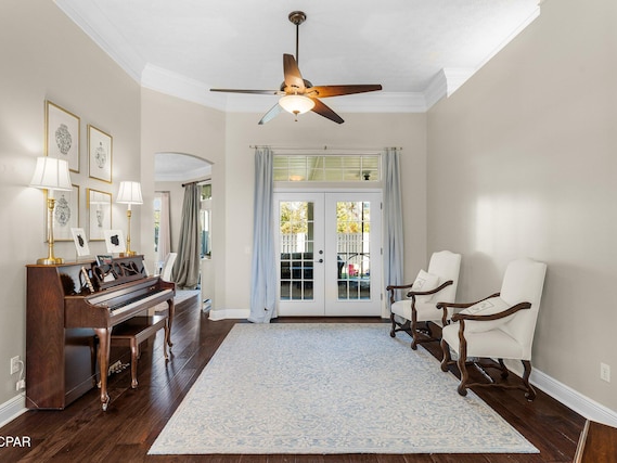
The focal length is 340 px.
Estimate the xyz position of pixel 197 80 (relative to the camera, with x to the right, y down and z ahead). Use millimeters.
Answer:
(-1593, -2164, 4840)

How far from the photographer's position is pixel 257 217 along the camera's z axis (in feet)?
17.3

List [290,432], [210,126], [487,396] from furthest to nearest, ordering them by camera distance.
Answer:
1. [210,126]
2. [487,396]
3. [290,432]

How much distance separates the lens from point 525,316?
9.33ft

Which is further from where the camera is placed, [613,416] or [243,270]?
[243,270]

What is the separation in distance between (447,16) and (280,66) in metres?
2.01

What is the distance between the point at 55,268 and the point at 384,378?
290 cm

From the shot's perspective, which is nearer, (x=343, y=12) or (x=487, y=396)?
(x=487, y=396)

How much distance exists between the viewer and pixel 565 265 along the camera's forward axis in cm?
275

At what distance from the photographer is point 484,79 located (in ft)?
12.6

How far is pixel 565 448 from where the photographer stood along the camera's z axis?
7.09 feet

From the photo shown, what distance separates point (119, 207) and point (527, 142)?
4314 millimetres

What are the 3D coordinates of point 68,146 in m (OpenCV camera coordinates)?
(-2.19, -0.77, 3.04)

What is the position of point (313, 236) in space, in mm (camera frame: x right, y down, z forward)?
(83, 89, 5536)

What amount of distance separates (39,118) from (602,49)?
13.9ft

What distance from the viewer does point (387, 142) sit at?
552 centimetres

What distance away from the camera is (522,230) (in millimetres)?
3243

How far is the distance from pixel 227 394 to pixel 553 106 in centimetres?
361

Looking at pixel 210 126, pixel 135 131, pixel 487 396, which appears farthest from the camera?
pixel 210 126

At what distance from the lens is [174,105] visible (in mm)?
4757

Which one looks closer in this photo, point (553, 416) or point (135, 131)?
point (553, 416)

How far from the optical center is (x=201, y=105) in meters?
5.06

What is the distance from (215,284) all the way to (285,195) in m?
1.81
